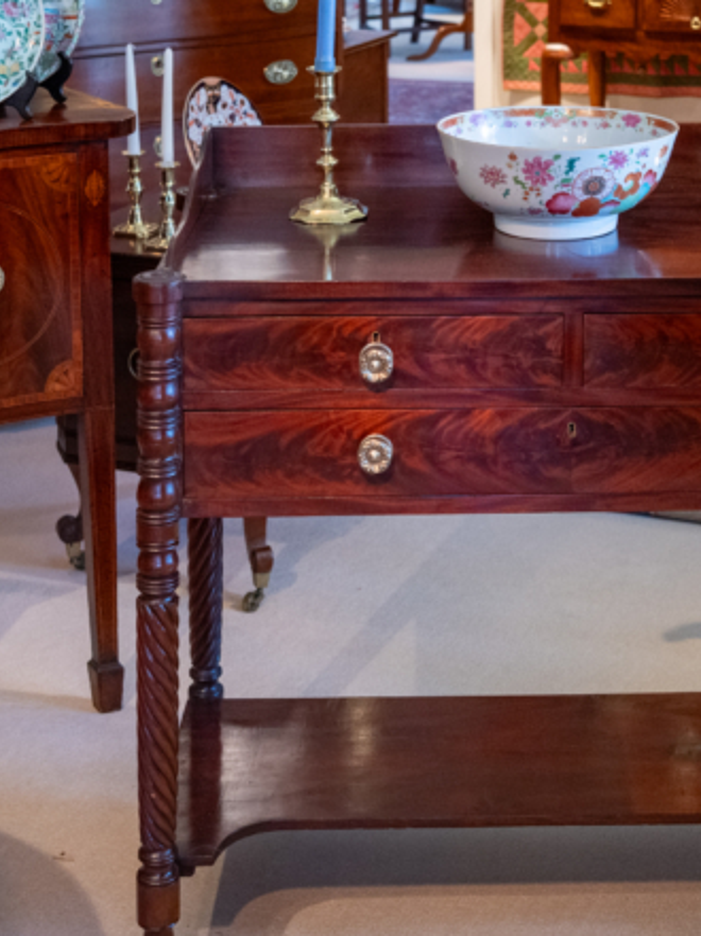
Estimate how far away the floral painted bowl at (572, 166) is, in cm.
189.9
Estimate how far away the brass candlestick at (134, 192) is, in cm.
275.8
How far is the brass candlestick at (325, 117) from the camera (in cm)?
199.3
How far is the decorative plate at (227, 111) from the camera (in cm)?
282.2
